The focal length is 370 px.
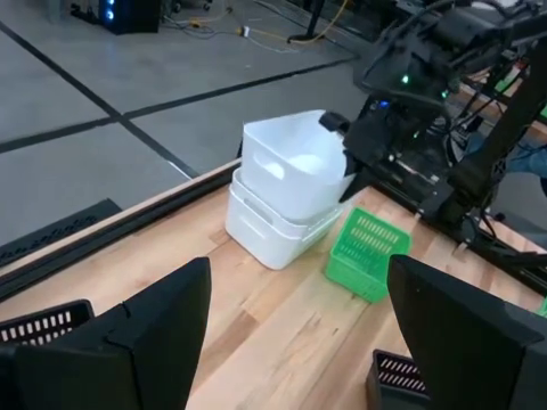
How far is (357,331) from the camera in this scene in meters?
0.531

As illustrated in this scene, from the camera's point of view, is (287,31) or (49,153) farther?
(287,31)

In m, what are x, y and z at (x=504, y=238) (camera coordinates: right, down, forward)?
(0.528, 0.077, 0.849)

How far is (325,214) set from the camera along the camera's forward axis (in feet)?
1.816

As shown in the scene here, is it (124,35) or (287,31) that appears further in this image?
(287,31)

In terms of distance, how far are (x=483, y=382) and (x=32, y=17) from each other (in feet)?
12.108

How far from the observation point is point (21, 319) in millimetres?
357

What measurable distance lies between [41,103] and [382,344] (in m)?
2.277

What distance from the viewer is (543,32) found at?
0.453m

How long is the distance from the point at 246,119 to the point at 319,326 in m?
2.294

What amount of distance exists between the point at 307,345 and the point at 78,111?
2.145m

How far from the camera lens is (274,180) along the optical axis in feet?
1.663

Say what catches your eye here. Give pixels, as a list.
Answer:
- white basket (291, 160)

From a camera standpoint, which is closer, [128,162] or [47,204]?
[47,204]

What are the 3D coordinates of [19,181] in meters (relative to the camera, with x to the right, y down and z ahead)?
(-1.127, -0.104, 1.602)

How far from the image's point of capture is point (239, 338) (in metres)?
0.466

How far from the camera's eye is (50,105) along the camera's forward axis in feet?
6.812

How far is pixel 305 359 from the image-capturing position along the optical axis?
472mm
